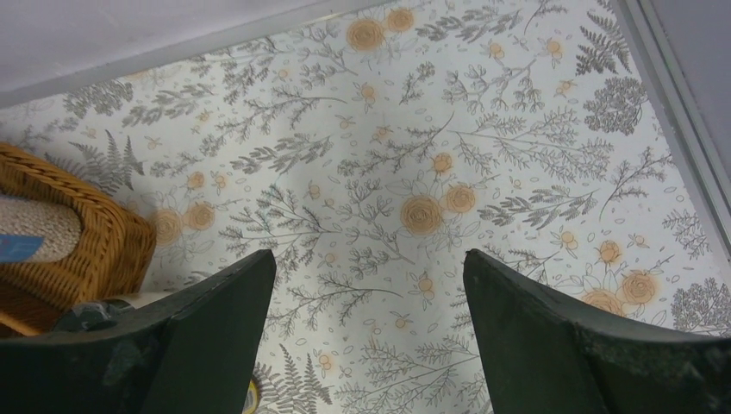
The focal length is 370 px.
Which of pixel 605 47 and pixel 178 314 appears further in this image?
pixel 605 47

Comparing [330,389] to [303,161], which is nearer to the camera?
[330,389]

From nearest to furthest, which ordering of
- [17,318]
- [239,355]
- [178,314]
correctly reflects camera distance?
[178,314]
[239,355]
[17,318]

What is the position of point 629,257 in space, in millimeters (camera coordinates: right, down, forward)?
(238, 42, 337)

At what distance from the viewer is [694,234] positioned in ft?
1.10

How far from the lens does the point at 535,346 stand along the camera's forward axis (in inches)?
3.30

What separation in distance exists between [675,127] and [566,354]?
16.46 inches

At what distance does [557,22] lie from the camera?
38.1 cm

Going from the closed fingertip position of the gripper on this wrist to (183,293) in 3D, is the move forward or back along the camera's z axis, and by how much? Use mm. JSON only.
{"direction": "back", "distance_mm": 51}

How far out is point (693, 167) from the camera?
364 millimetres

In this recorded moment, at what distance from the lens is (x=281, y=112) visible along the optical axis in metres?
0.39

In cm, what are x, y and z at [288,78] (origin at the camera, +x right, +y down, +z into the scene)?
(-8.6, -14.2, 39.6)

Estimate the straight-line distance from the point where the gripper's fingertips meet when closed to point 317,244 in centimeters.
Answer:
22.0

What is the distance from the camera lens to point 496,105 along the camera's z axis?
1.219 feet

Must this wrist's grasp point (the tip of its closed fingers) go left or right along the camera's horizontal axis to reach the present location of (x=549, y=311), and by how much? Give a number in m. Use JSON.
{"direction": "right", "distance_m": 0.041}

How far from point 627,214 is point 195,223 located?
16.46 inches

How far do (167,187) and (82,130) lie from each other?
12.5 cm

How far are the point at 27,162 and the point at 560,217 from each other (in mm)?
493

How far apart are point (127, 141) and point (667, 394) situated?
47.2cm

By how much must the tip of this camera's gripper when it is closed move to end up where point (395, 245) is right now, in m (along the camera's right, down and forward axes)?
(0.026, 0.014, 0.208)

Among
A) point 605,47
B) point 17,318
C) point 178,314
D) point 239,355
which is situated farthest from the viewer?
point 605,47

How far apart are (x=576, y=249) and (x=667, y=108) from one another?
0.600 feet

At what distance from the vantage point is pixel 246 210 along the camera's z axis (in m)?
0.38

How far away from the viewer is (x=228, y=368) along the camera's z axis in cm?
10.3

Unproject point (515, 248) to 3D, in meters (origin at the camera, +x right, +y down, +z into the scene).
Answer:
(0.136, 0.035, 0.347)

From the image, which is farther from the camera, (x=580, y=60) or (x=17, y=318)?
(x=580, y=60)

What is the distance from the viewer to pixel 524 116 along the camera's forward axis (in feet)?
1.20
